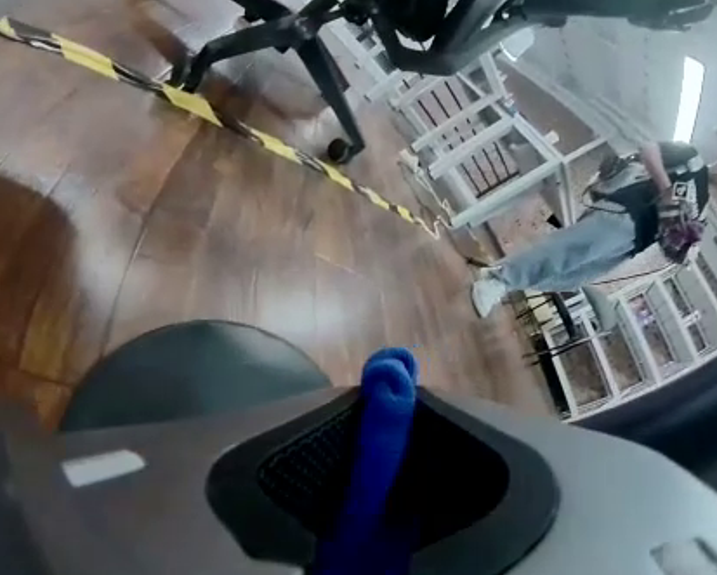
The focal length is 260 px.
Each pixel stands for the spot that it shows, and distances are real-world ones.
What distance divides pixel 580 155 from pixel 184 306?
4.636m

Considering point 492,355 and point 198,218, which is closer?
point 198,218

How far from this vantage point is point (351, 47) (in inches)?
71.55

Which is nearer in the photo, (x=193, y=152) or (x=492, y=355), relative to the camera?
(x=193, y=152)

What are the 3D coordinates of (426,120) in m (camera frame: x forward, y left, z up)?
(2.597, -0.750, 1.921)

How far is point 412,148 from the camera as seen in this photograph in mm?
1677

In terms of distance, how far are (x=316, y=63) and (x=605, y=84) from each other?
4528 millimetres

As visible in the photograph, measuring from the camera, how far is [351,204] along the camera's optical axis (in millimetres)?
600

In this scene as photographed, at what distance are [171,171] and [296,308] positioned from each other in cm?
23.7

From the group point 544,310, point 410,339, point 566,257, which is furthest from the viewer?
point 544,310

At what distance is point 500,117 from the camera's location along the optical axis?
58.32 inches

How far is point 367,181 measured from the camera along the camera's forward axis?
2.417ft

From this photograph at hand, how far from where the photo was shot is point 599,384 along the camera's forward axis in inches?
82.97

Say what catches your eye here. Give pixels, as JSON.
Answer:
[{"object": "cloth", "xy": [388, 400]}]

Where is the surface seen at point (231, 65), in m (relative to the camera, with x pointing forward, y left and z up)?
(0.444, 0.299, 0.482)

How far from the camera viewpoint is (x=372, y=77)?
1979 mm

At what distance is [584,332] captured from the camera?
200.3 centimetres

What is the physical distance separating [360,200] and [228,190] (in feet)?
1.214
